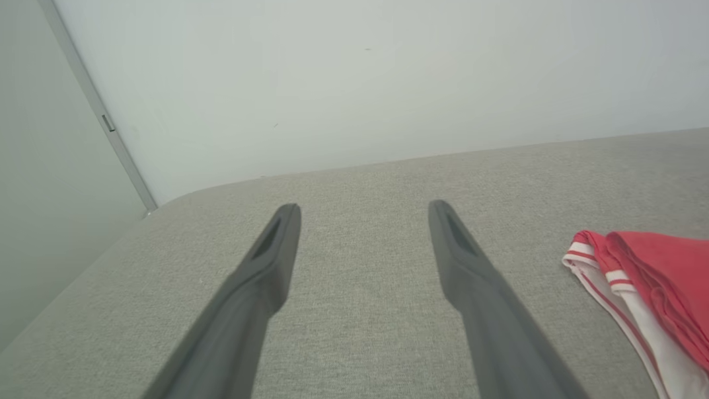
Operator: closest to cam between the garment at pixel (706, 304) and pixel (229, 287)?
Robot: Pixel (229, 287)
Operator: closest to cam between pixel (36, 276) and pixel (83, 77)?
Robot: Pixel (36, 276)
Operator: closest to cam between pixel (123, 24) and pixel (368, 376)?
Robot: Pixel (368, 376)
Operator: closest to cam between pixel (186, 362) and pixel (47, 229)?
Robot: Pixel (186, 362)
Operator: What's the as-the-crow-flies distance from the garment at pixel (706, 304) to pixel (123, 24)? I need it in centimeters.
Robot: Approximately 87.5 centimeters
